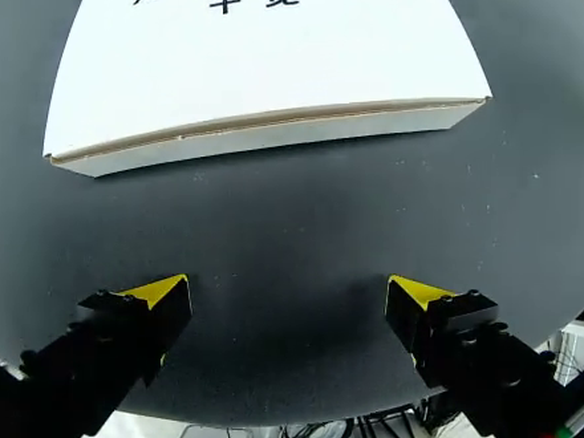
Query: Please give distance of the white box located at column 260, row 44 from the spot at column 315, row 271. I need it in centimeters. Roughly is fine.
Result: 10
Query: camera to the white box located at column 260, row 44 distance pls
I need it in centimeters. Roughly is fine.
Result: 9
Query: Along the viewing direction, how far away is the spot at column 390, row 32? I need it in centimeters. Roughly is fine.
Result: 9
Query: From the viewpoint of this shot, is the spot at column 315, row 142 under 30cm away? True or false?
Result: True
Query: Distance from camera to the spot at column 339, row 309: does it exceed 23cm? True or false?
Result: False
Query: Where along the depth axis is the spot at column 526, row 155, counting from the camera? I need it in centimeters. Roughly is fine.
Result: 13
